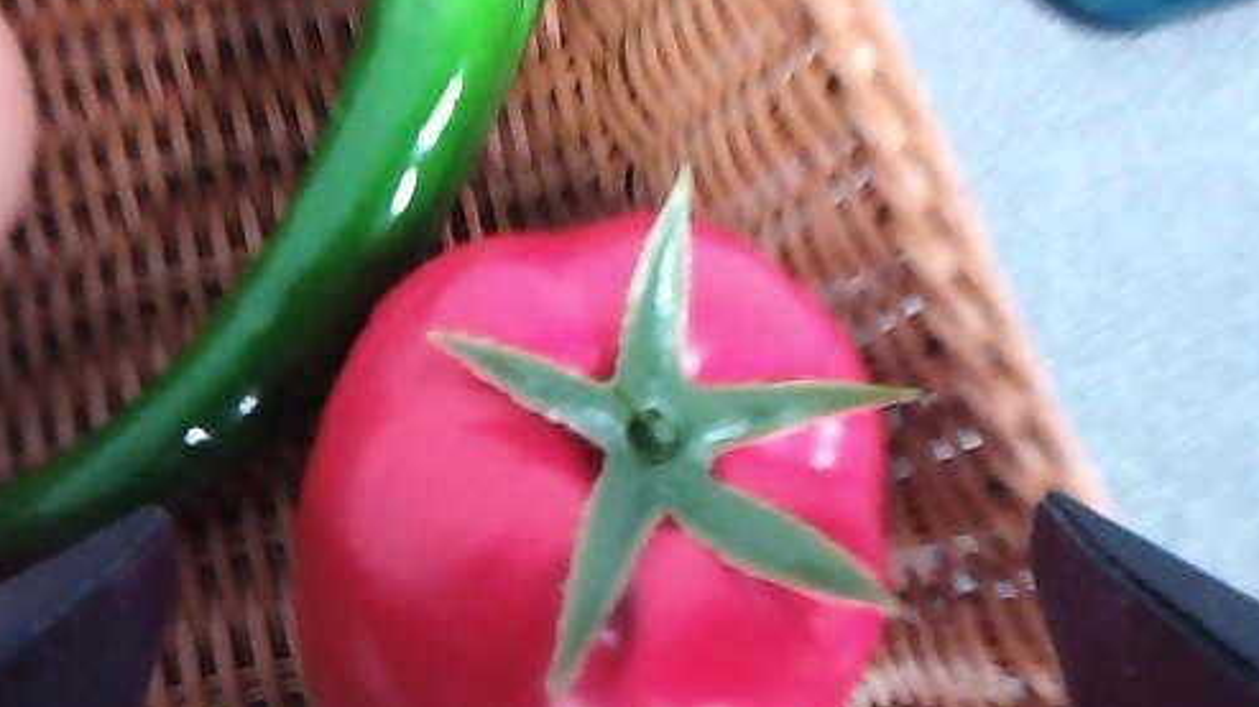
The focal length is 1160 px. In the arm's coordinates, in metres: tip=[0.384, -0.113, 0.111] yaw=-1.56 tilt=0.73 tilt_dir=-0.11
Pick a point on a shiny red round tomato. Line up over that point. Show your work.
Shiny red round tomato: at (596, 537)
Spot straight below the gripper: (615, 536)
Gap right in the picture ≈ -0.002 m
Gap up in the picture ≈ 0.000 m
Picture right, in the arm's axes = (cos(yaw), sin(yaw)) = (cos(-1.56), sin(-1.56)) = (0.011, -1.000)
Picture up, in the arm's axes = (-sin(yaw), cos(yaw)) = (1.000, 0.011)
Move = gap right × picture right + gap up × picture up = -0.002 × (0.011, -1.000) + 0.000 × (1.000, 0.011) = (0.000, 0.002) m
Target = tip + move = (0.384, -0.113) + (0.000, 0.002) = (0.384, -0.111) m
Distance to move = √(0.000² + 0.002²) = 0.002 m
Lined up before the move (within 0.02 m)? 0.002 < 0.02, so yes
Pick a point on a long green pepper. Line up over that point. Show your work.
Long green pepper: at (325, 228)
Spot straight below the gripper: (615, 536)
Gap right in the picture ≈ -0.039 m
Gap up in the picture ≈ 0.051 m
Picture right, in the arm's axes = (cos(yaw), sin(yaw)) = (cos(-1.56), sin(-1.56)) = (0.011, -1.000)
Picture up, in the arm's axes = (-sin(yaw), cos(yaw)) = (1.000, 0.011)
Move = gap right × picture right + gap up × picture up = -0.039 × (0.011, -1.000) + 0.051 × (1.000, 0.011) = (0.051, 0.040) m
Target = tip + move = (0.384, -0.113) + (0.051, 0.040) = (0.435, -0.073) m
Distance to move = √(0.051² + 0.040²) = 0.065 m
Lined up before the move (within 0.02 m)? 0.065 ≥ 0.02, so no
